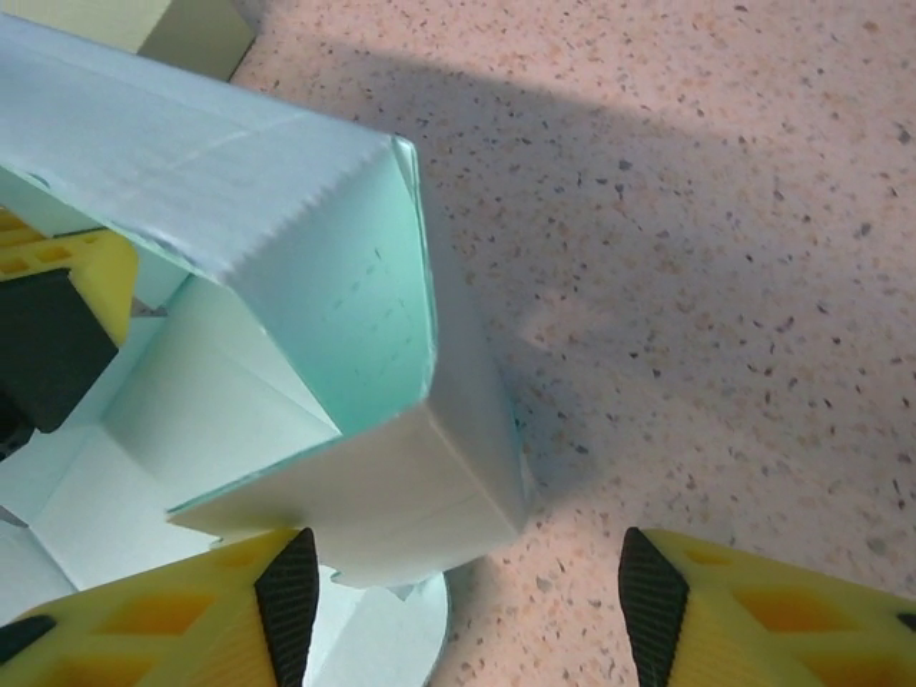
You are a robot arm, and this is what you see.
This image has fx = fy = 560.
1. Is the fingertip distance to the paper box at <236, 425> shorter than 30 centimetres? Answer in JSON.
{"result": true}
